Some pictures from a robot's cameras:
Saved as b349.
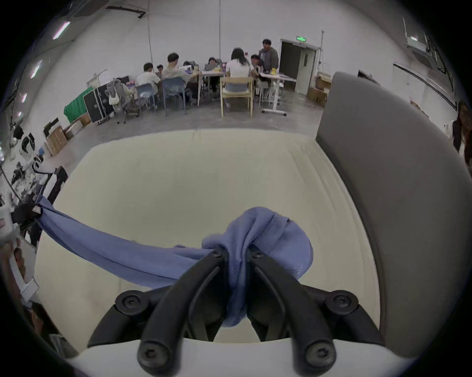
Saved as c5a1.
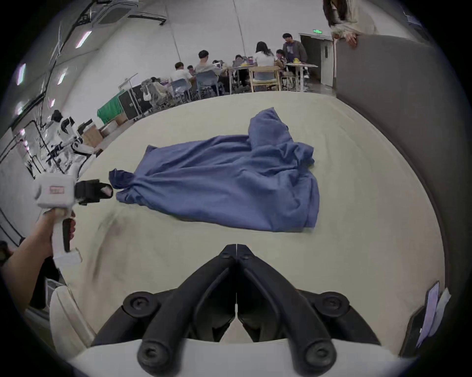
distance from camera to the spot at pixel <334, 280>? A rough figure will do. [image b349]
About 0.3m.
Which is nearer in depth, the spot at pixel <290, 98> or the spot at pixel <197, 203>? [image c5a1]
The spot at pixel <197, 203>.
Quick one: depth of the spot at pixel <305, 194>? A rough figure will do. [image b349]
About 0.5m.
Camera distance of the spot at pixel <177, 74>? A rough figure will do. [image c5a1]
About 2.3m.
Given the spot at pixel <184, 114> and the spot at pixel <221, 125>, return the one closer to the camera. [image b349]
The spot at pixel <221, 125>.
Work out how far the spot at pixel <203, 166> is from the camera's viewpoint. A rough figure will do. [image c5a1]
About 0.3m.
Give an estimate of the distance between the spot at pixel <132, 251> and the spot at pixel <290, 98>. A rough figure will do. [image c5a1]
About 1.0m.
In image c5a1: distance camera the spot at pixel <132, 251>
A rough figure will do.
About 0.2m.
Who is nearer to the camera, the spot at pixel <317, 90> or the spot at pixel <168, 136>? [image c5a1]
The spot at pixel <168, 136>.
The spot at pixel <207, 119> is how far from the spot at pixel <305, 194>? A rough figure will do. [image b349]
About 2.2m.
